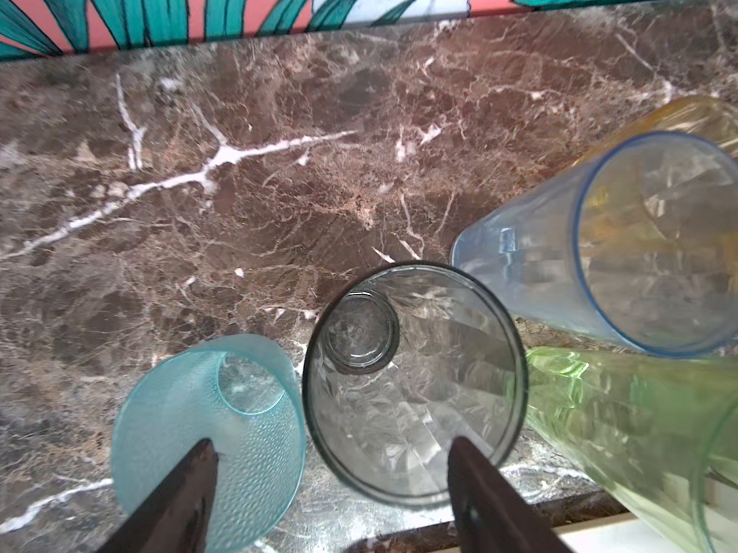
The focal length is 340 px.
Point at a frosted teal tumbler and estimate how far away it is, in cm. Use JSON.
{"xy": [247, 378], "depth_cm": 25.0}
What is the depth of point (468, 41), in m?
0.276
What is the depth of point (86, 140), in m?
0.254
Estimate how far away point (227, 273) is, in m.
0.255
